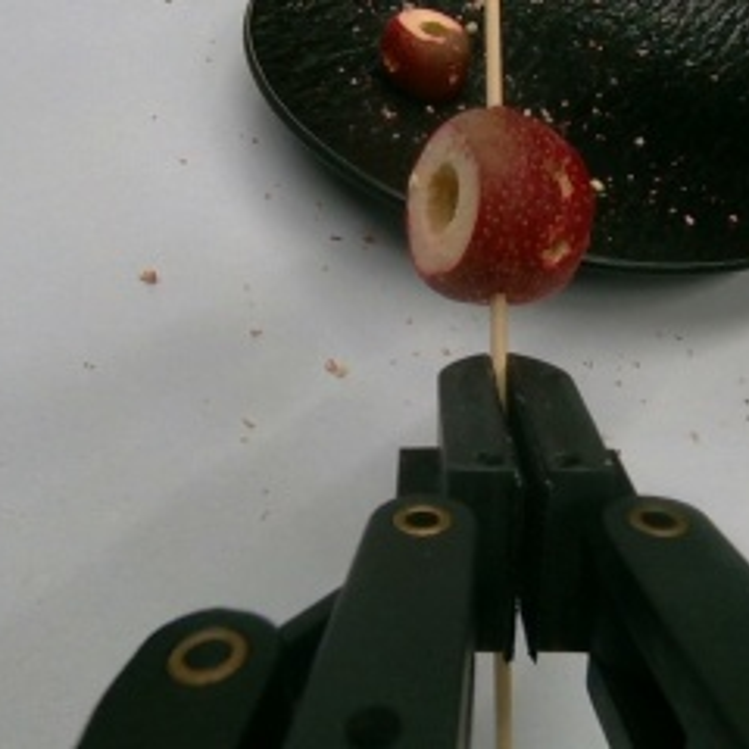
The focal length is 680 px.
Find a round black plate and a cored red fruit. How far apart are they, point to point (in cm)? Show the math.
Round black plate: pixel (706, 110), depth ≈ 23.9 cm
Cored red fruit: pixel (497, 210), depth ≈ 8.0 cm
Difference across the image ≈ 11.7 cm
Depth difference = 23.9 − 8.0 = 15.9 cm
Distance = √(difference across the image² + depth difference²) = √(11.7² + 15.9²) = 19.7 cm
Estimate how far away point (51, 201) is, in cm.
18.2
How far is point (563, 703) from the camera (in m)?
0.122
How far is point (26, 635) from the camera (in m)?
0.120
